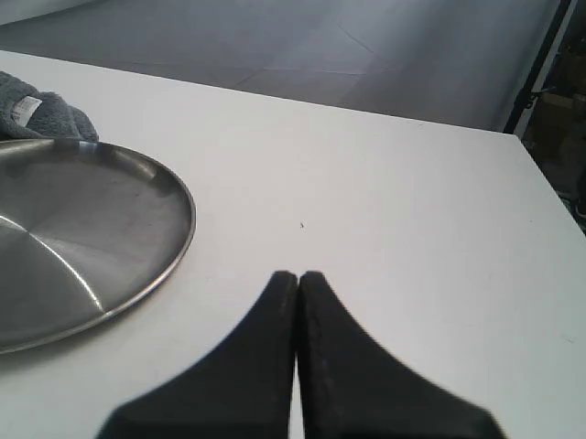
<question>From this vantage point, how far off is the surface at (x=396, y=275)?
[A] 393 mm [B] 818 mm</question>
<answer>A</answer>
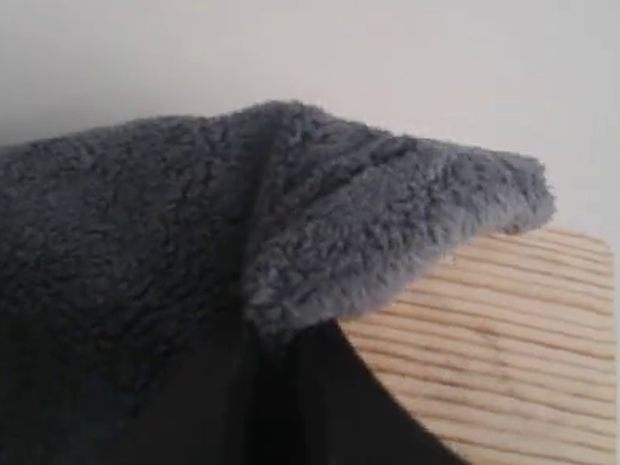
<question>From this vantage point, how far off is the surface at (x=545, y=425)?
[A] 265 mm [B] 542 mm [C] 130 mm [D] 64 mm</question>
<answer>C</answer>
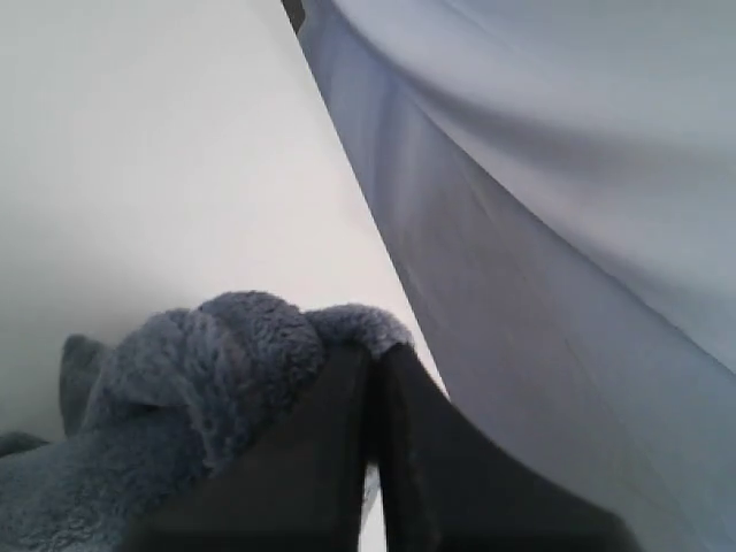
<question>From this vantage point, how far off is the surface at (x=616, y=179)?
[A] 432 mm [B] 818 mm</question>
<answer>B</answer>
